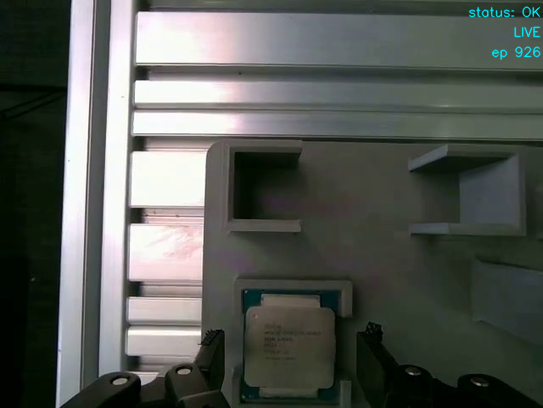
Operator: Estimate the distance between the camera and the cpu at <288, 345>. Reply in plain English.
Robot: Judging by eye, the cpu at <288, 345> is 158 mm from the camera.
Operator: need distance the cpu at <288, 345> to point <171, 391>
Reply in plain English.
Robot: distance from the cpu at <288, 345> to point <171, 391> is roughly 71 mm
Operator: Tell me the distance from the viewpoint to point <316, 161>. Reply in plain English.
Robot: The distance between the lens and point <316, 161> is 179 mm.
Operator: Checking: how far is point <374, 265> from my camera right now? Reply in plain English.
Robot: Point <374, 265> sits 176 mm from the camera.
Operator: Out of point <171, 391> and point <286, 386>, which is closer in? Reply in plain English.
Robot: Between point <171, 391> and point <286, 386>, the one closer to the camera is point <171, 391>.
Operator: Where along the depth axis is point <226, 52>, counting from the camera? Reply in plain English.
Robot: From the viewpoint of this photo, point <226, 52> is 187 mm away.
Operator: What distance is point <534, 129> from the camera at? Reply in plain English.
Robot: Point <534, 129> is at a depth of 185 mm.
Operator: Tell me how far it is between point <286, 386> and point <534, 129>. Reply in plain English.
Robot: A straight line from point <286, 386> to point <534, 129> would be 191 mm long.
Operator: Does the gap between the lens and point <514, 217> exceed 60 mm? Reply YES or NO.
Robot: YES
